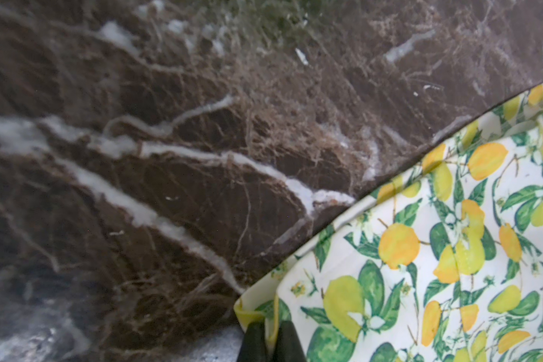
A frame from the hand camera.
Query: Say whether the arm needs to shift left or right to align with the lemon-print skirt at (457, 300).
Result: right
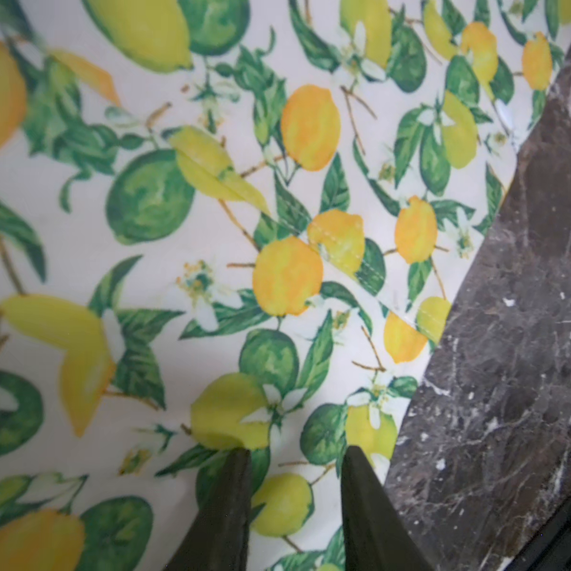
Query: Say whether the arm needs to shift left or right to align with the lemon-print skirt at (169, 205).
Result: left
